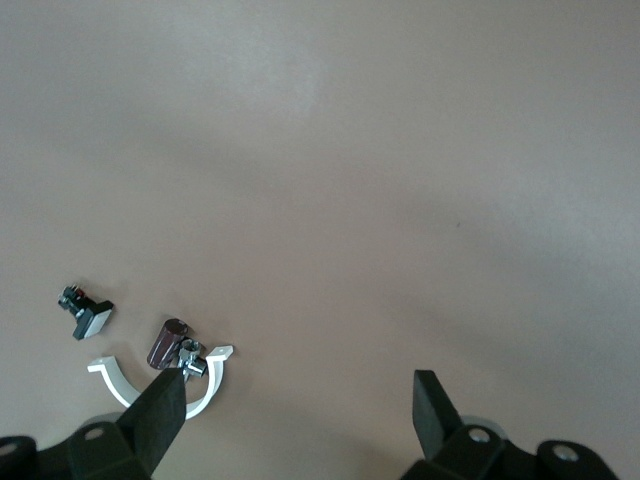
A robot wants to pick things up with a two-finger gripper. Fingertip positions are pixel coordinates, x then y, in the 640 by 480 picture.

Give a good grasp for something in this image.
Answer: [[98, 352], [133, 400]]

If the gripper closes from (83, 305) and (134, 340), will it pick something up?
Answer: No

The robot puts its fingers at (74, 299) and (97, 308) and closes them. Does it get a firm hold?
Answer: No

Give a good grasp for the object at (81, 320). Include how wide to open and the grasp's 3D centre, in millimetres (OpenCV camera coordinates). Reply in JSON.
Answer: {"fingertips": [[56, 295], [112, 324]], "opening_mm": 82, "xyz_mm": [-307, 85, 494]}

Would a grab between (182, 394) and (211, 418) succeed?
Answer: No

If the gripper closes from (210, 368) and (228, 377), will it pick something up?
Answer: Yes

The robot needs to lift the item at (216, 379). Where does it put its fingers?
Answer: [[207, 374], [229, 384]]

